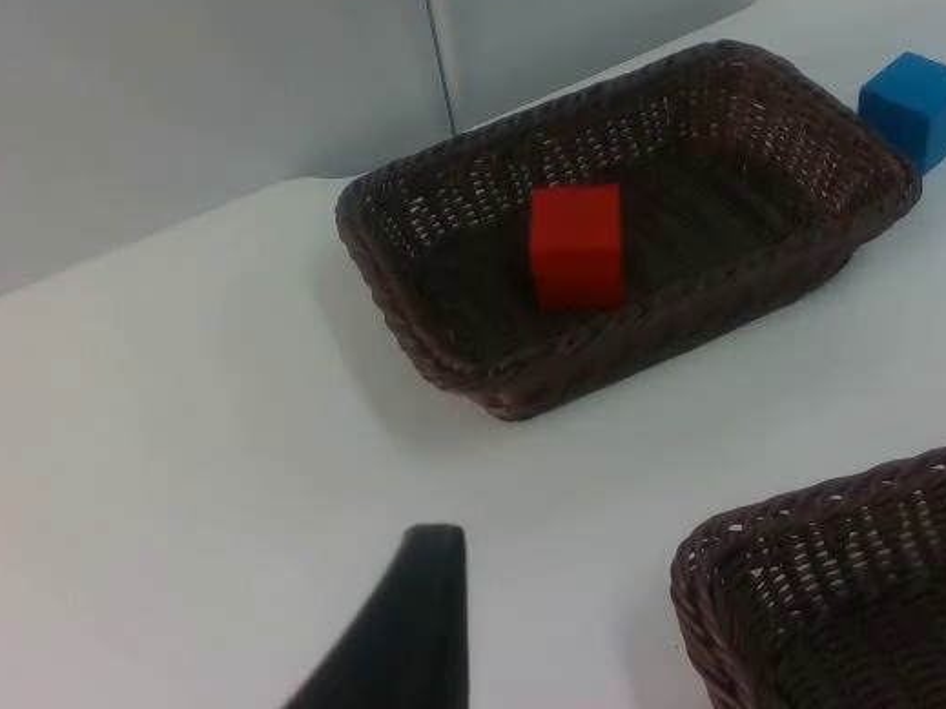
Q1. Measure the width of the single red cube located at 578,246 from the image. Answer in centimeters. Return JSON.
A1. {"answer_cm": 5.0}

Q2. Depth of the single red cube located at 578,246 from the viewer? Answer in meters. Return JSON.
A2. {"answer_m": 0.598}

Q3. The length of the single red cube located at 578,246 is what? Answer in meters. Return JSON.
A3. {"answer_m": 0.070}

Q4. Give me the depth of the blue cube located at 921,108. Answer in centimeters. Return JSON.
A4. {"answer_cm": 67.3}

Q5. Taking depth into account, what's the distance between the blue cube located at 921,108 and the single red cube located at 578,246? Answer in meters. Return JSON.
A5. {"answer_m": 0.239}

